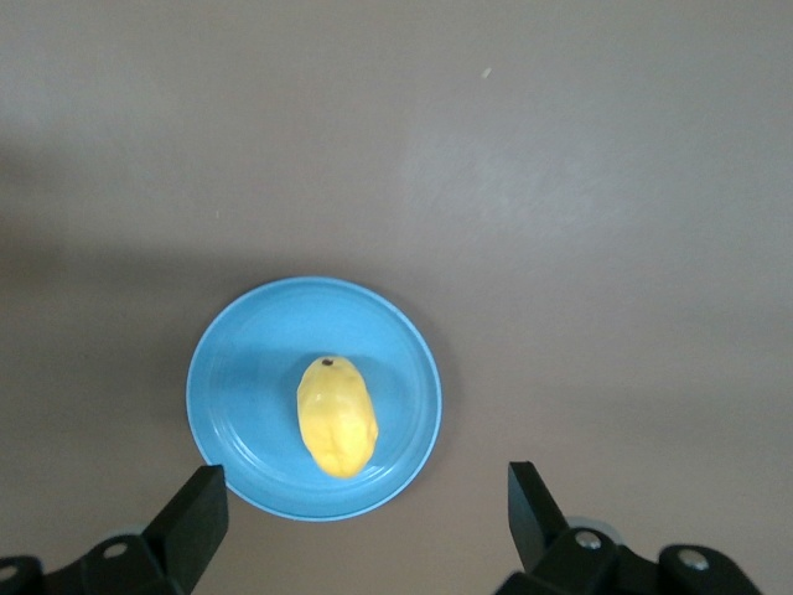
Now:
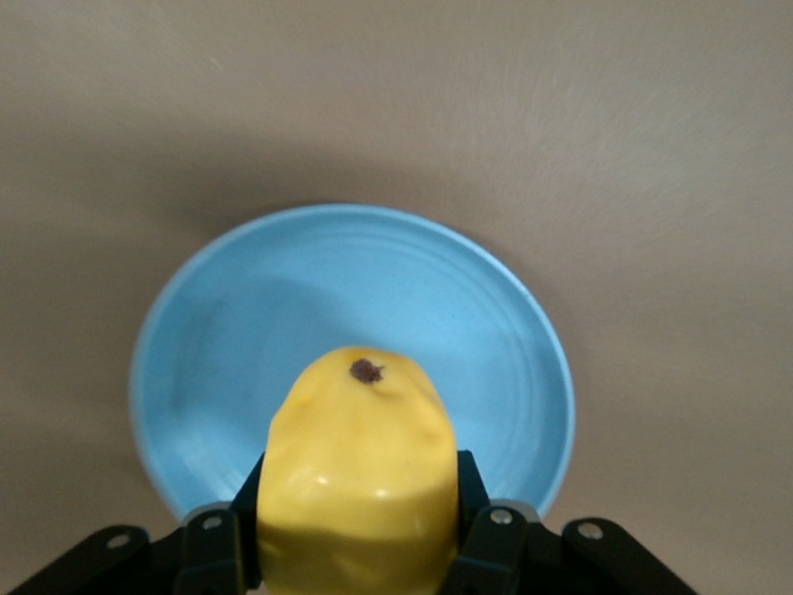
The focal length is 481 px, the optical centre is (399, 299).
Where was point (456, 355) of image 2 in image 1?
[370, 355]
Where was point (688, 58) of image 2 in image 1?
[464, 178]
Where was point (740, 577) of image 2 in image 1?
[578, 476]
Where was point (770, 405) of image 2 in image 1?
[563, 360]
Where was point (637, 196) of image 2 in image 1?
[455, 251]
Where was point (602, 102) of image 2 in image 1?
[425, 205]
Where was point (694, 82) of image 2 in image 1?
[470, 189]
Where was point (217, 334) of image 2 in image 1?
[230, 364]
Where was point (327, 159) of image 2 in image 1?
[282, 255]
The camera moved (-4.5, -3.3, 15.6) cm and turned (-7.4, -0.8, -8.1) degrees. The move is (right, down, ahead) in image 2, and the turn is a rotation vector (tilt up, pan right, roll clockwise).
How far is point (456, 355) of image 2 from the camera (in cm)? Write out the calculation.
Match in image 1: (370, 355)
Lens distortion: small
With the camera's turn undone = (370, 355) rotated by (7.4, 0.8, 8.1) degrees = (374, 289)
Shift in x = 374 - 456 = -82 px
Pixels from centre = 374 - 399 = -25 px
Depth = (focal length * move right - pixels from centre * move ahead) / shift = (481 * (-4.5) - (-25) * 15.6) / (-82) = (-2164.5 - (-390)) / (-82) = -1774.5 / (-82) = 21.6 cm
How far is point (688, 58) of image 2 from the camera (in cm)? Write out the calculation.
Match in image 1: (464, 178)
Lens distortion: small
With the camera's turn undone = (464, 178) rotated by (7.4, 0.8, 8.1) degrees = (495, 121)
Shift in x = 495 - 688 = -193 px
Pixels from centre = 495 - 399 = 96 px
Depth = (focal length * move right - pixels from centre * move ahead) / shift = (481 * (-4.5) - 96 * 15.6) / (-193) = (-2164.5 - 1497.6) / (-193) = -3662.1 / (-193) = 19.0 cm
